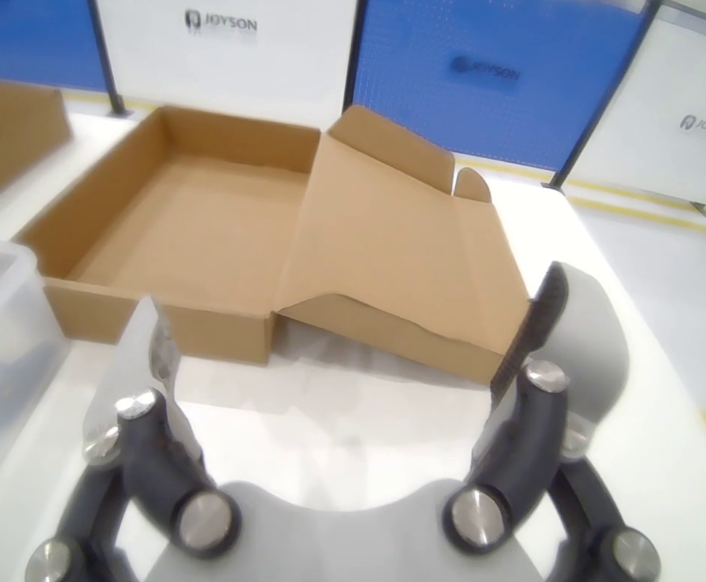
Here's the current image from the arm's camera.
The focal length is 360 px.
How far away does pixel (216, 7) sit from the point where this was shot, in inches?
72.7 in.
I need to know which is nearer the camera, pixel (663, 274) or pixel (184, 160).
Pixel (184, 160).
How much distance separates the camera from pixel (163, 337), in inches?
4.1 in.
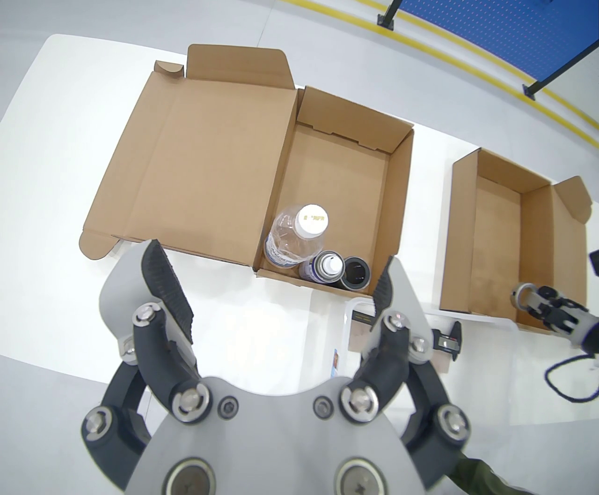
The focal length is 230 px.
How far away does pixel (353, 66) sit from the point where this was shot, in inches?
58.7 in.
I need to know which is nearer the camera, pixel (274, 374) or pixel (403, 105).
Pixel (274, 374).
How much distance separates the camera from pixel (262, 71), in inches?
14.0 in.
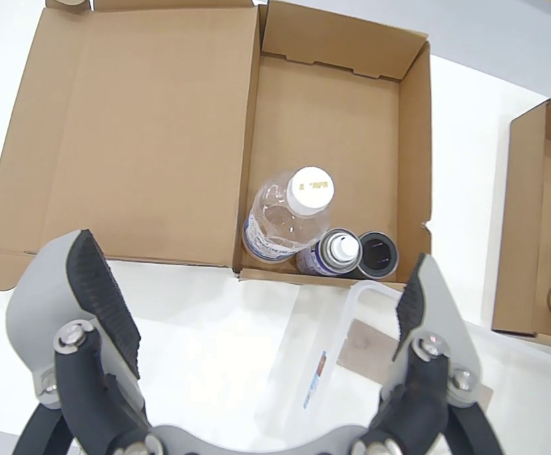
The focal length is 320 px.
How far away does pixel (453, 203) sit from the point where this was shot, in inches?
17.7 in.
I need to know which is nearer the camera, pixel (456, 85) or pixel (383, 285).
Pixel (383, 285).
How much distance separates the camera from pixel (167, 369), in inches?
13.6 in.
